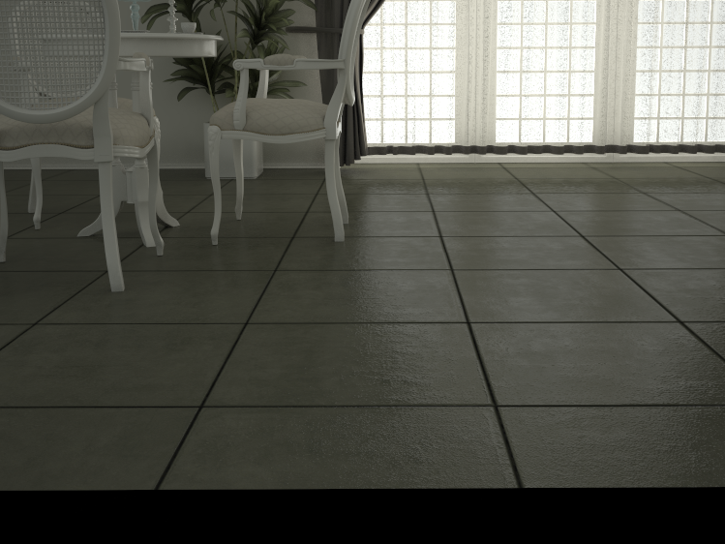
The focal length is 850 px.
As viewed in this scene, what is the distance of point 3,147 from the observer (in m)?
2.62

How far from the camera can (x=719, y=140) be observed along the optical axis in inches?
228

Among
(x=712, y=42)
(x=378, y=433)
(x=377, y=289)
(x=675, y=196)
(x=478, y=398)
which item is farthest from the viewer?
(x=712, y=42)

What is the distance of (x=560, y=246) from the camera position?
11.0ft

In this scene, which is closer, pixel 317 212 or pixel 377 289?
pixel 377 289

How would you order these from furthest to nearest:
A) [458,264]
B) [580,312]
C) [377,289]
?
[458,264], [377,289], [580,312]

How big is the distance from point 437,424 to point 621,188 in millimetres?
3495

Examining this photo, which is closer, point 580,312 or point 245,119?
point 580,312

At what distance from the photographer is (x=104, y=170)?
2.68 metres

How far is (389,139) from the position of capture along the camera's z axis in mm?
5883

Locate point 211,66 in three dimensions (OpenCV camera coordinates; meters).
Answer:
(-0.98, -1.33, 5.47)

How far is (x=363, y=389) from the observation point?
6.29 ft

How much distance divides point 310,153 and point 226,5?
1.16m

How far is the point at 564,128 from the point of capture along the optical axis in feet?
18.8

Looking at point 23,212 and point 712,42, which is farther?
point 712,42

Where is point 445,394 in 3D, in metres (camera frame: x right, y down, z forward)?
(0.18, 0.26, 1.88)

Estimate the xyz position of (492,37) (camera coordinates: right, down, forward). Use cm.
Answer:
(88, -160, 569)

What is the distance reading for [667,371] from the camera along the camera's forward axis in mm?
2001

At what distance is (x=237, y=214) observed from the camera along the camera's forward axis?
3953mm

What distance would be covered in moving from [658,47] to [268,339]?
4.43m

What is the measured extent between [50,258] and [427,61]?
3.28 m

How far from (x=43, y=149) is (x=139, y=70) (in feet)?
1.27

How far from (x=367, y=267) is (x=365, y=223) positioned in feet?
2.83
